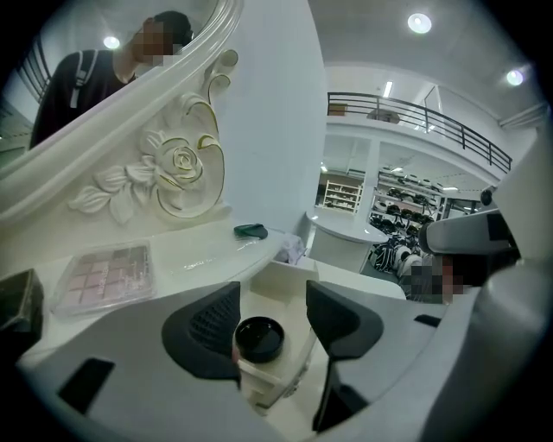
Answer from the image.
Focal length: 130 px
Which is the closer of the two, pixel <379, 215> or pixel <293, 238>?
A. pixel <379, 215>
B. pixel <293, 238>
B.
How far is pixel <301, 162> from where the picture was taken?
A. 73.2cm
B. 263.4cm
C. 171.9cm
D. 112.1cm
A.
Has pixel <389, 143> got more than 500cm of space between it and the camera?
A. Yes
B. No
B.
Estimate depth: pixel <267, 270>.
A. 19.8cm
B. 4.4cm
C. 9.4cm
A.
